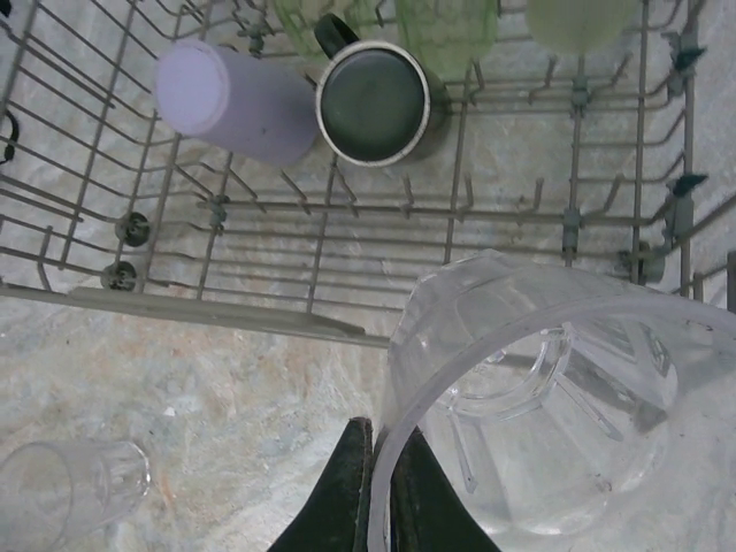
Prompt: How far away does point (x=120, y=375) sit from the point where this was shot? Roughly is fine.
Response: approximately 447mm

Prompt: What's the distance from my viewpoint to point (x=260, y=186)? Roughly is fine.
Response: approximately 452mm

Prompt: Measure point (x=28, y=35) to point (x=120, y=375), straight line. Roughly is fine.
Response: approximately 310mm

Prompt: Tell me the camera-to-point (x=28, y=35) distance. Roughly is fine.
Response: approximately 366mm

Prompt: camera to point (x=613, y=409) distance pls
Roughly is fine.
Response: approximately 143mm

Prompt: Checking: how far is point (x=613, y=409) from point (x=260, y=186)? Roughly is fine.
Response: approximately 386mm

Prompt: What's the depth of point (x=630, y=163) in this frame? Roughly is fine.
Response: approximately 356mm

